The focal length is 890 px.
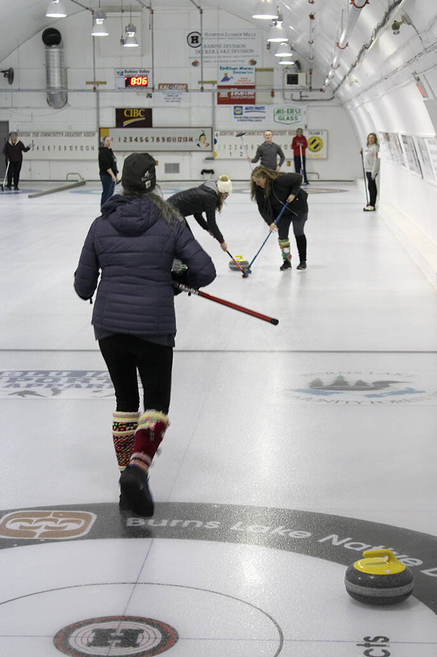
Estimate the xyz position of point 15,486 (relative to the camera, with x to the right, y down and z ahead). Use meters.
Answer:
(-0.89, 0.69, 3.91)

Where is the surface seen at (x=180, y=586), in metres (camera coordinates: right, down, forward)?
(-0.13, 0.86, 2.97)

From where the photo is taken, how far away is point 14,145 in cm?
2461

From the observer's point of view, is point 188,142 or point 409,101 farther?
point 188,142

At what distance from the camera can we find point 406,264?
437 inches

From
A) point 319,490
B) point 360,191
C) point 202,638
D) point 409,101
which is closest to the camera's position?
point 202,638

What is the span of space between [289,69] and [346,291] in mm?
19665

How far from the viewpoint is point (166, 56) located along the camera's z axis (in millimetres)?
27656

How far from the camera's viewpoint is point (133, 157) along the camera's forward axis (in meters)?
3.73

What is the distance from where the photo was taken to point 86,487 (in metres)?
3.90

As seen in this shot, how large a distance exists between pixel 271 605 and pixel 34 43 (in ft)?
90.3

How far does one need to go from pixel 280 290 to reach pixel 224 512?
5.77m

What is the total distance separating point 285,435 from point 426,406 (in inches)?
39.4

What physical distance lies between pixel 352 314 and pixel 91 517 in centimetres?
487

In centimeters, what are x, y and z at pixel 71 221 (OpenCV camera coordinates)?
(-267, -194, 1617)

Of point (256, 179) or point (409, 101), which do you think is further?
point (409, 101)

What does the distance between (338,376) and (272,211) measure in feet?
14.5

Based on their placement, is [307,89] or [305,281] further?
[307,89]

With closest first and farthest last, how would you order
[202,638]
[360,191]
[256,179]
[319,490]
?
[202,638]
[319,490]
[256,179]
[360,191]

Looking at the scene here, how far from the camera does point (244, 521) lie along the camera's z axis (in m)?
3.53

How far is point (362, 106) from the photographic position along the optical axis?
2078 centimetres

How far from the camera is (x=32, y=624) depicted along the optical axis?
2719 mm

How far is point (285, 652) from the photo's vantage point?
2.54 metres
